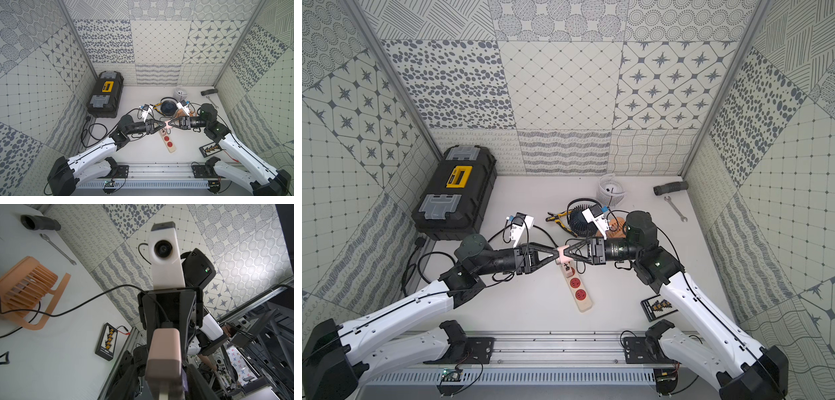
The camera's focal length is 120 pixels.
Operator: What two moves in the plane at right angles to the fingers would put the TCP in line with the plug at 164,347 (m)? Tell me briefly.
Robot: I'd say 0.002 metres right and 0.018 metres up.
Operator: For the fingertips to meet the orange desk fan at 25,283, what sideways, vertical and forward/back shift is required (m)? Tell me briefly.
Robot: Should be 0.278 metres left, 0.018 metres up and 0.169 metres forward.
